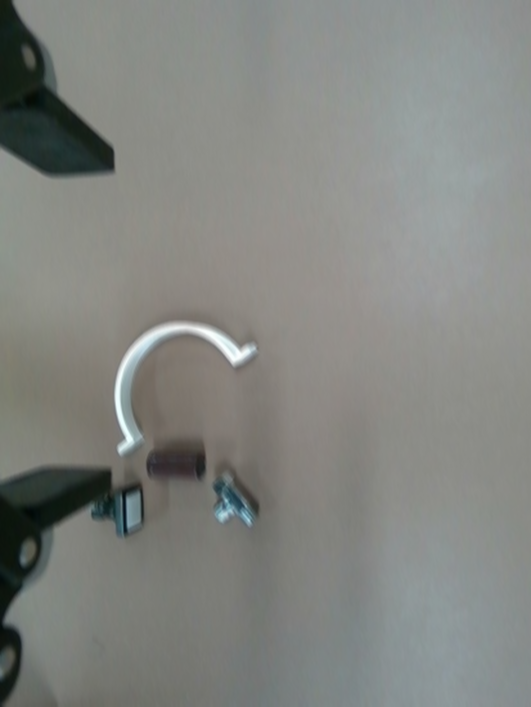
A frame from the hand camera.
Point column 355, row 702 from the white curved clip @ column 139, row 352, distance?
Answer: 17.6 in
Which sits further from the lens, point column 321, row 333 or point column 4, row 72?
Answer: point column 321, row 333
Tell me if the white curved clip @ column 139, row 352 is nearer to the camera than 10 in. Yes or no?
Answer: no
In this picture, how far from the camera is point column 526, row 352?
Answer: 18.9 in
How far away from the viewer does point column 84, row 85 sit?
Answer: 24.1 in
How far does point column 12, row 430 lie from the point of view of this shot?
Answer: 25.2 in
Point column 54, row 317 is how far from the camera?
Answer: 24.5 in
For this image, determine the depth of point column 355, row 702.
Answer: 20.6 in
